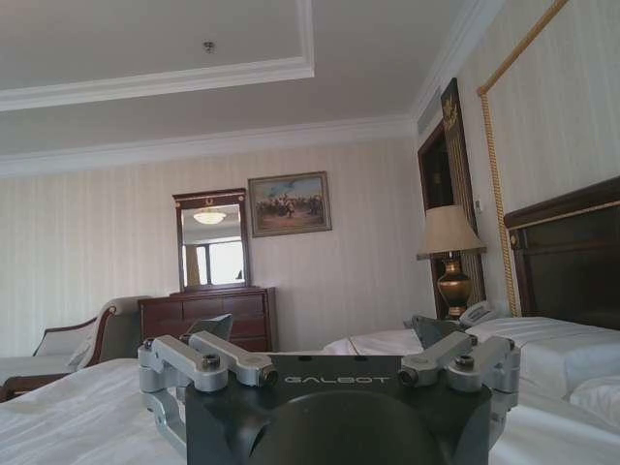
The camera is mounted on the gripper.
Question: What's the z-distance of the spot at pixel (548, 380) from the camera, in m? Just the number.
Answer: 1.04

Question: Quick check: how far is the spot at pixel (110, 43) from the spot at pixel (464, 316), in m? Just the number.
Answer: 2.72

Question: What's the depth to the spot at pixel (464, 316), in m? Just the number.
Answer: 2.08

